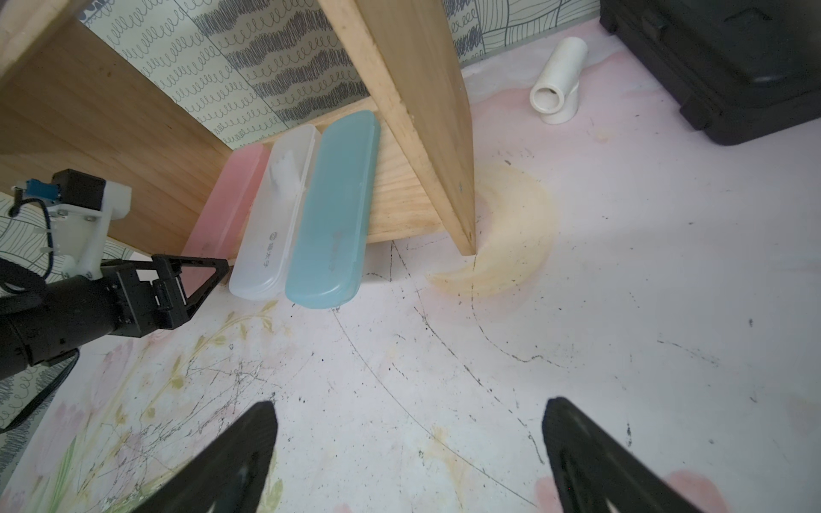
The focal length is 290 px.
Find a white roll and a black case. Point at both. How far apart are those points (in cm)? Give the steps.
White roll: pixel (554, 93), depth ~ 28.5 cm
Black case: pixel (728, 54), depth ~ 20.6 cm
Difference across the image ~ 8.6 cm
Depth difference = 28.5 - 20.6 = 7.9 cm
Distance = sqrt(difference across the image**2 + depth difference**2) = sqrt(8.6**2 + 7.9**2) = 11.7 cm
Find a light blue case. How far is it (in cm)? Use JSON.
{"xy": [323, 282], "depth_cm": 24.9}
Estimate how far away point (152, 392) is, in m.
0.404
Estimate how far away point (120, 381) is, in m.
0.450
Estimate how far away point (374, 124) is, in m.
0.328
